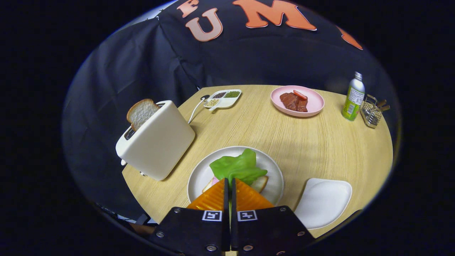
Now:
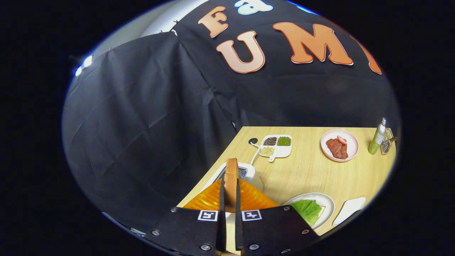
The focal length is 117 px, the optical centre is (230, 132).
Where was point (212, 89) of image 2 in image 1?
[178, 58]
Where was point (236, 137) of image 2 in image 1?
[192, 96]
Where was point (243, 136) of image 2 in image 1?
[199, 94]
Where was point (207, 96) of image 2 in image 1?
[174, 64]
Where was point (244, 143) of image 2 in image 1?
[196, 99]
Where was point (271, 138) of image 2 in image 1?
[221, 93]
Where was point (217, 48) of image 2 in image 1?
[186, 25]
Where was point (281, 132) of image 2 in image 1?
[234, 88]
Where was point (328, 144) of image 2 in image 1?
[281, 98]
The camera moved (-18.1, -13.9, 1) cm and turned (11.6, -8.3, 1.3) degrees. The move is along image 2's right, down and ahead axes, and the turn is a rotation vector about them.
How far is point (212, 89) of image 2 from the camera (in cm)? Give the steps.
Match in image 1: (178, 58)
Lens distortion: too large to triangulate
Estimated depth ≈ 90.4 cm
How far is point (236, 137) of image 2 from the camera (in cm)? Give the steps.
Match in image 1: (192, 96)
Lens distortion: too large to triangulate
Estimated depth ≈ 73.9 cm
